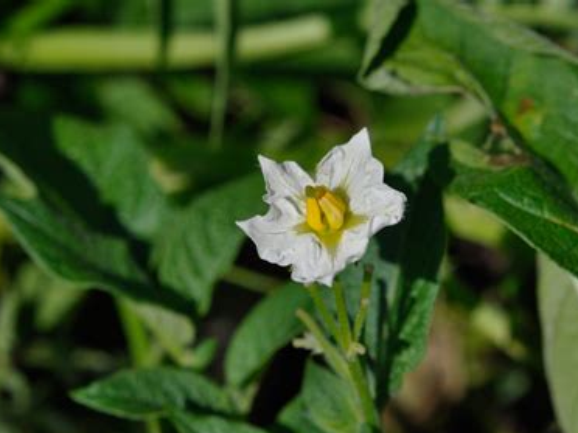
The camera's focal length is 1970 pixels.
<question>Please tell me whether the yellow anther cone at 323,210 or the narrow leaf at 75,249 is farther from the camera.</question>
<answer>the narrow leaf</answer>
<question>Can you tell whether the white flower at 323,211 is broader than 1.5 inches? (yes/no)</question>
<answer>no</answer>
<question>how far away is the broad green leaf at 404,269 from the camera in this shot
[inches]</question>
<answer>around 13.5 inches</answer>
